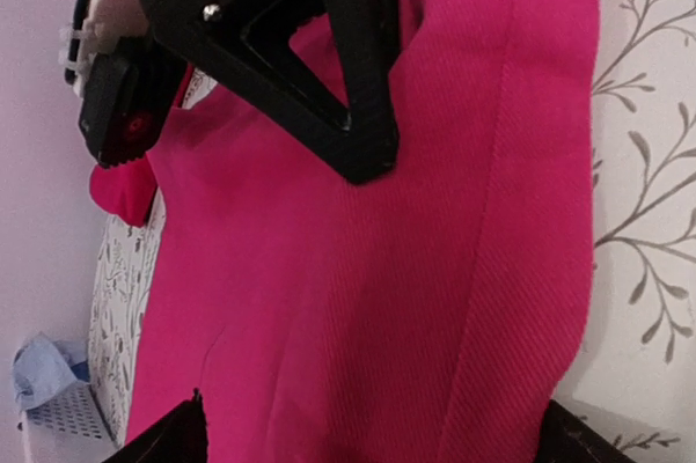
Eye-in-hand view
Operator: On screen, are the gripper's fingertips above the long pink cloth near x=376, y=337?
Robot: no
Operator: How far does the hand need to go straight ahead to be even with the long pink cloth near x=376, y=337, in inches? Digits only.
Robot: 0.7
